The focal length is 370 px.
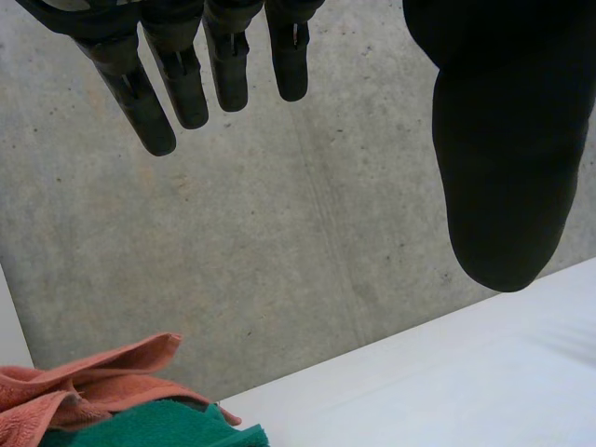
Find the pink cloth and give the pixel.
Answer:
(84, 387)

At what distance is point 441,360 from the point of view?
57.3 centimetres

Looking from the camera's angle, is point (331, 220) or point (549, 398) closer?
point (549, 398)

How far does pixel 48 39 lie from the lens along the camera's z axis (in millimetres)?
636

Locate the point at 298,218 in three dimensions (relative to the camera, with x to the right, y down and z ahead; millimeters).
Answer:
(-1, -16, 712)

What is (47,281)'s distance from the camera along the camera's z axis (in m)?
0.631

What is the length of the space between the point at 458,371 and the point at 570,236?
523 millimetres

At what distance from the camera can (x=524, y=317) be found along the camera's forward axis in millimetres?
640

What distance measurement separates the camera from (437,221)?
2.510 feet

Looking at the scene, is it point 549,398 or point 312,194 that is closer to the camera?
point 549,398

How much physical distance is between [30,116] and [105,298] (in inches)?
13.48

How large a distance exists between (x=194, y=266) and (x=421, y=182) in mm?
486

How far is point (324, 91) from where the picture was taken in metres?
0.726

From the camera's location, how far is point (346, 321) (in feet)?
2.382

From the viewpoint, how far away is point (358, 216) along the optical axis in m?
0.734

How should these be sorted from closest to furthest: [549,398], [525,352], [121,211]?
[549,398] → [525,352] → [121,211]

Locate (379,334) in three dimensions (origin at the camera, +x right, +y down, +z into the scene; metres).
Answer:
(0.163, 0.219, 0.737)

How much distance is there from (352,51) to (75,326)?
0.737m
